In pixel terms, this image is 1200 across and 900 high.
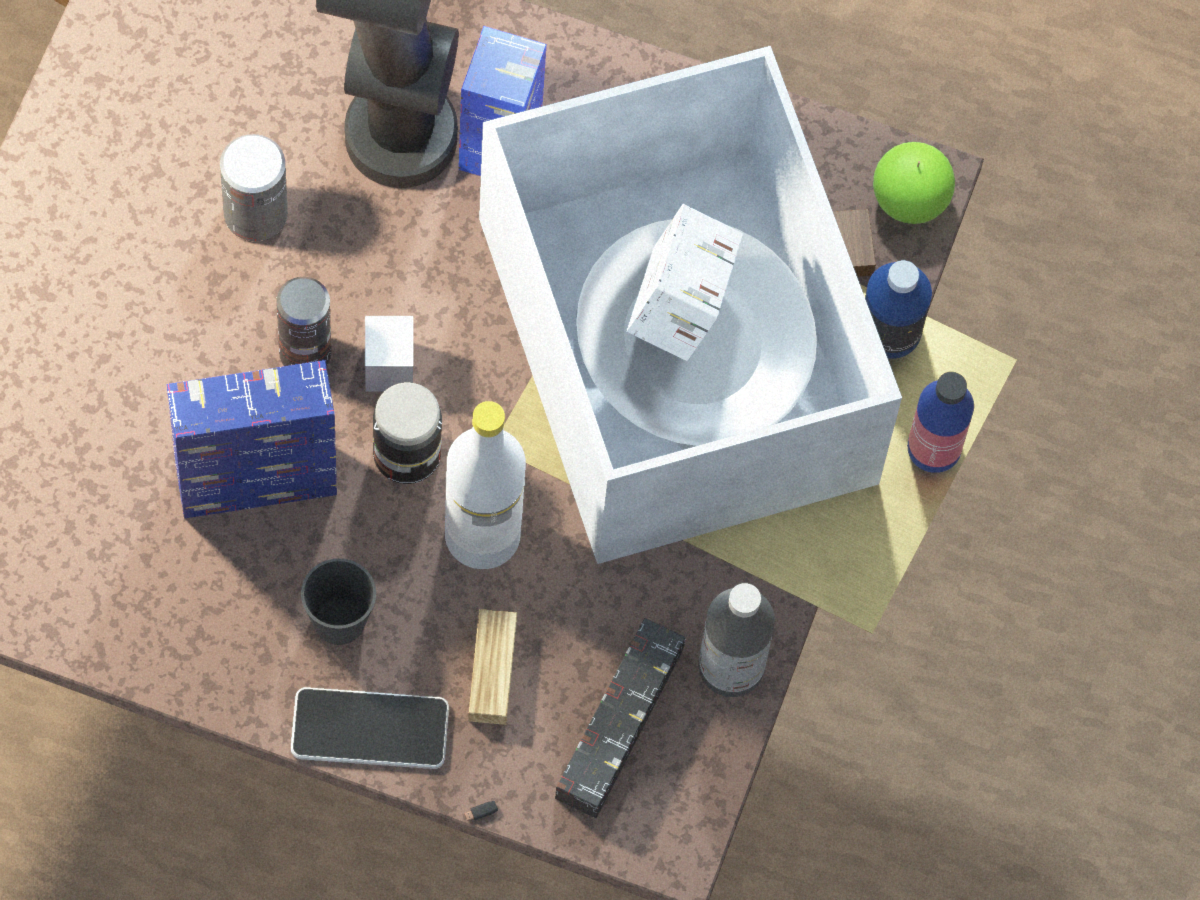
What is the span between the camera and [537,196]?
15.443 ft

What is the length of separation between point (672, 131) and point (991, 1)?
4.113 ft

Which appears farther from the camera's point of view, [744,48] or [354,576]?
[744,48]

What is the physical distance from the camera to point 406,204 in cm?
473.8

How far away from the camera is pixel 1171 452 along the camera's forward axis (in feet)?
18.338

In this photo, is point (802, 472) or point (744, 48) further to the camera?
point (744, 48)

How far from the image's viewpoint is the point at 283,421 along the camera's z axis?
441.3cm

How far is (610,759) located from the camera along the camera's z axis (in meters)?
4.473

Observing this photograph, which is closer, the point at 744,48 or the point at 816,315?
the point at 816,315

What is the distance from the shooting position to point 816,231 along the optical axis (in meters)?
4.562

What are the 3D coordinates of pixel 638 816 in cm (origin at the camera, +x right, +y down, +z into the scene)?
(3.8, 35.9, 449.1)

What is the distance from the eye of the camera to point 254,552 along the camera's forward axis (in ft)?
15.030

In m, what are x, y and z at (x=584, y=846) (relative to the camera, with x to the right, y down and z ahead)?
(-0.015, 0.387, 4.477)

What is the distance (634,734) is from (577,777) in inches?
2.82

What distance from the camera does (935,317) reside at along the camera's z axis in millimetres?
5646

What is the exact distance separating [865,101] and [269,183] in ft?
4.402

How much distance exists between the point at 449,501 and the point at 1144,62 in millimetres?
1652
